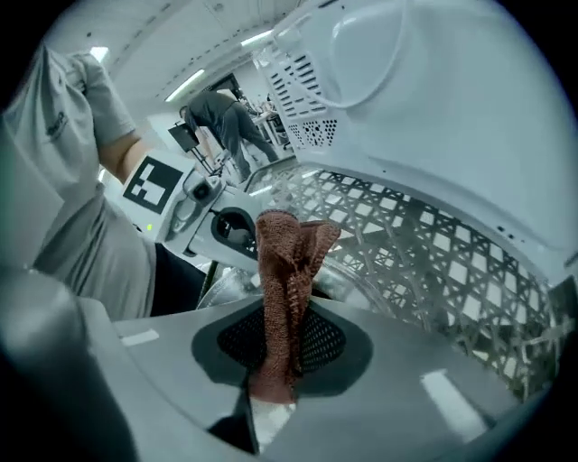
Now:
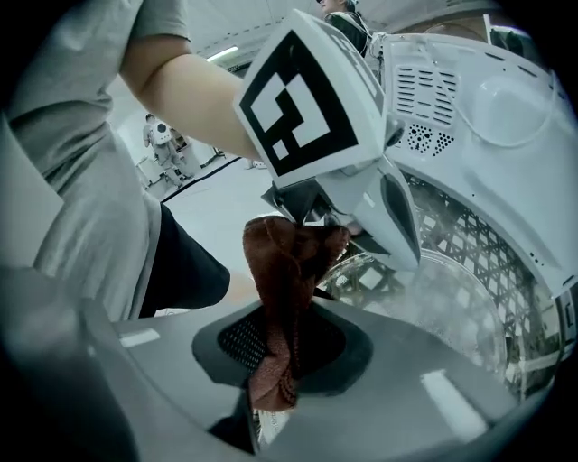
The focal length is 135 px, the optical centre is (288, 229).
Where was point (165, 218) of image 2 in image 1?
[158, 249]
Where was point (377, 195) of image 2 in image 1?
[208, 232]
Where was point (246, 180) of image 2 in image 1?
hidden
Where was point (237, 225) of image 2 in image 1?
hidden
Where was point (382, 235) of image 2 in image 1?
[212, 254]
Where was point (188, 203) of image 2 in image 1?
hidden
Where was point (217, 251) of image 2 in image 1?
hidden
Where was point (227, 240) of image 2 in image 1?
hidden
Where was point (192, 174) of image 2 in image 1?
hidden
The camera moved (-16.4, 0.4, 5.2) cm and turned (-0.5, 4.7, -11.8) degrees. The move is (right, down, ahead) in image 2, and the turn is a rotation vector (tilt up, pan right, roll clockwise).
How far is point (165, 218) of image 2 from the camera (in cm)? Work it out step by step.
Same point in image 1: (158, 249)
Lens distortion: too large to triangulate
Depth by eye ≈ 22.1 cm
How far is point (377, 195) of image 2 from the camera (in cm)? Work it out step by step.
Same point in image 1: (208, 232)
Lens distortion: too large to triangulate
Depth by eye ≈ 9.9 cm
